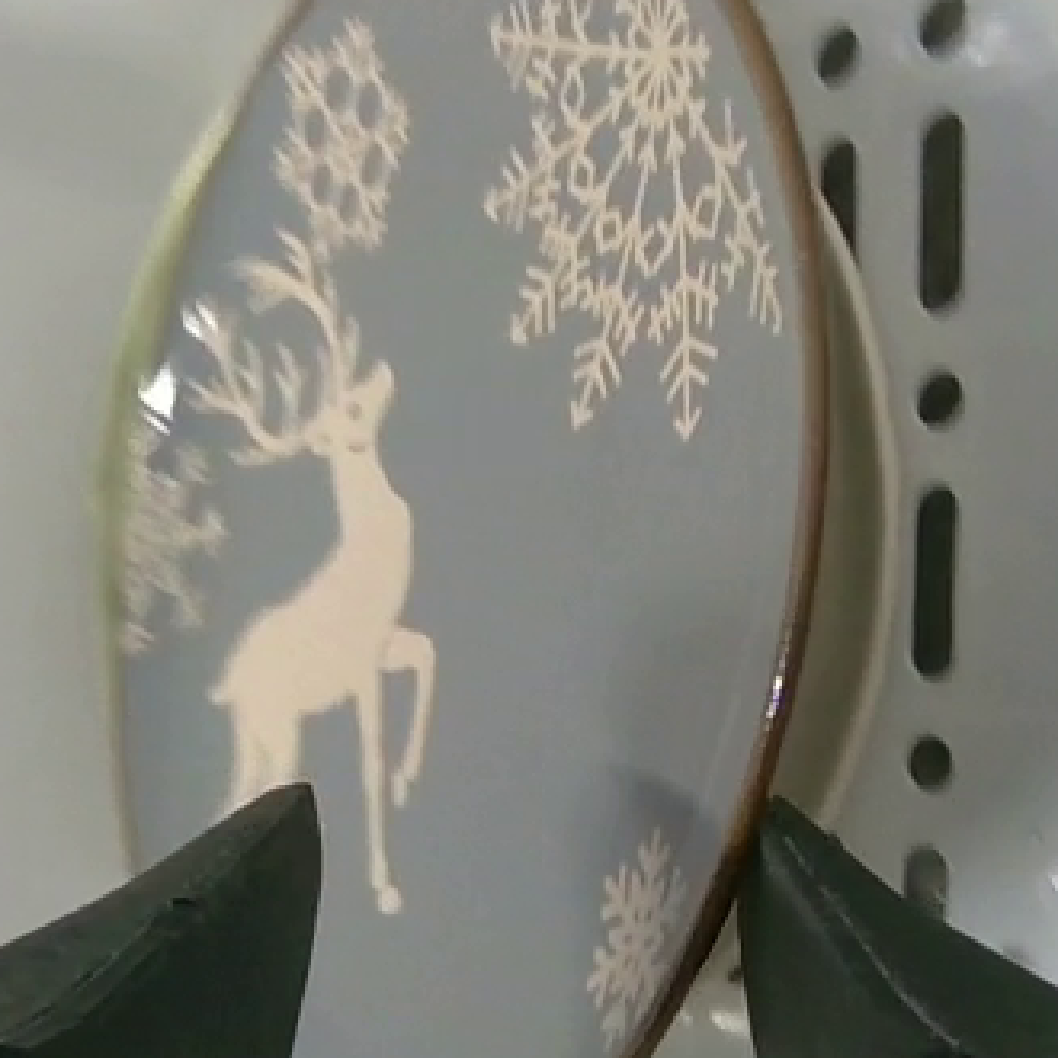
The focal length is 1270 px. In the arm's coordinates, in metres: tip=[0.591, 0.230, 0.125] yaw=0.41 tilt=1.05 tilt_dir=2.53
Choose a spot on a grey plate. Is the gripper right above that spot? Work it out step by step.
Grey plate: at (472, 421)
Spot straight below the gripper: (586, 809)
Gap right in the picture ≈ -0.028 m
Gap up in the picture ≈ 0.051 m
Picture right, in the arm's axes = (cos(yaw), sin(yaw)) = (cos(0.41), sin(0.41)) = (0.917, 0.399)
Picture up, in the arm's axes = (-sin(yaw), cos(yaw)) = (-0.399, 0.917)
Move = gap right × picture right + gap up × picture up = -0.028 × (0.917, 0.399) + 0.051 × (-0.399, 0.917) = (-0.046, 0.036) m
Goal = tip + move = (0.591, 0.230) + (-0.046, 0.036) = (0.545, 0.266) m
Length of the move = √((-0.046)² + 0.036²) = 0.058 m
Lined up (within 0.02 m)? 0.058 ≥ 0.02, so no
